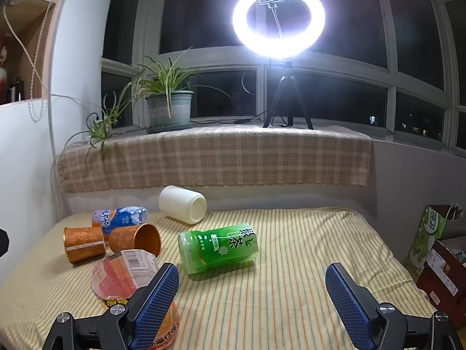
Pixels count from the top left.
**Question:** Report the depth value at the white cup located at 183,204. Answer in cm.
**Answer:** ~42.8 centimetres

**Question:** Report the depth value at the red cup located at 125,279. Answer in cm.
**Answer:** ~19.3 centimetres

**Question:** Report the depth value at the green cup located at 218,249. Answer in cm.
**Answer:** ~30.3 centimetres

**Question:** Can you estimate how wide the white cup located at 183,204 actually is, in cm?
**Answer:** ~7.1 centimetres

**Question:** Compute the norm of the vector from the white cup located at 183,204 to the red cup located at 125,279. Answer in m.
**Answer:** ~0.249 metres

